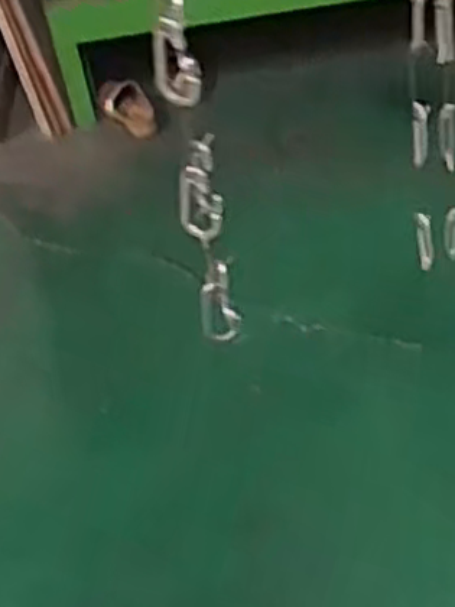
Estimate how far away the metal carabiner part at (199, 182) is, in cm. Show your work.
Edge pixels: (197, 139), (203, 244)
Real size ≈ 4.5 cm
Apparent size = √((203 − 197)² + (244 − 139)²) = 105 px
Focal length ≈ 1020 px
Distance = focal length × real size ÷ apparent size = 1020 × 4.5 ÷ 105 = 43.7 cm
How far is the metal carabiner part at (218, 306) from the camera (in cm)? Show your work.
Edge pixels: (215, 259), (223, 342)
Real size ≈ 3.9 cm
Apparent size = √((223 − 215)² + (342 − 259)²) = 83 px
Distance = focal length × real size ÷ apparent size = 1020 × 3.9 ÷ 83 = 47.9 cm
